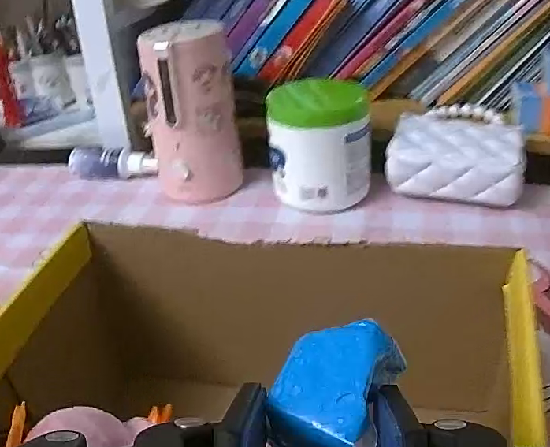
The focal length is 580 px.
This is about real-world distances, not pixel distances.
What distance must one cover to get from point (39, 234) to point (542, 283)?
1.513 feet

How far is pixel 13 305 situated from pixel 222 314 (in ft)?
0.38

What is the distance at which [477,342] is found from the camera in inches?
11.44

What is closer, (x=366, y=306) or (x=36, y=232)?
(x=366, y=306)

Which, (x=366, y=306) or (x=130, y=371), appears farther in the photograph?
(x=130, y=371)

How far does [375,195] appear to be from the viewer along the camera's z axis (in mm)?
550

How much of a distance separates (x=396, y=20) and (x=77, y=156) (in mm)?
379

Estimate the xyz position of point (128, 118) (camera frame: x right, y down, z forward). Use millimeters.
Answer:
(-166, -119, 645)

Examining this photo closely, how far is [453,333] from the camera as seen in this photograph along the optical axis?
0.29 m

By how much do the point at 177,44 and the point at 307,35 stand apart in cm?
17.9

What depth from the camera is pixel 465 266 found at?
10.70 inches

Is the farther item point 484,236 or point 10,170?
point 10,170

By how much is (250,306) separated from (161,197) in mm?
300

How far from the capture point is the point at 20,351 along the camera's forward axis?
0.27m

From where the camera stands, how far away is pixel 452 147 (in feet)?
1.66

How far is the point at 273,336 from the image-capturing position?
0.33 metres

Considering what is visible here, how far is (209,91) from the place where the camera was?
0.52 m

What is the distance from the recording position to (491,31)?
57.1 cm

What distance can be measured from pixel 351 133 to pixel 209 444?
16.56 inches

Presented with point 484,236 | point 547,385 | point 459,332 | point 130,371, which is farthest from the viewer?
point 484,236

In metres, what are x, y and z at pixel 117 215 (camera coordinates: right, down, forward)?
(-0.156, -0.009, 0.570)

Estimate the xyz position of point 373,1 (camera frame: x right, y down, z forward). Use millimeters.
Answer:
(102, -238, 591)

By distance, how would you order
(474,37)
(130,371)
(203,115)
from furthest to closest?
(474,37)
(203,115)
(130,371)
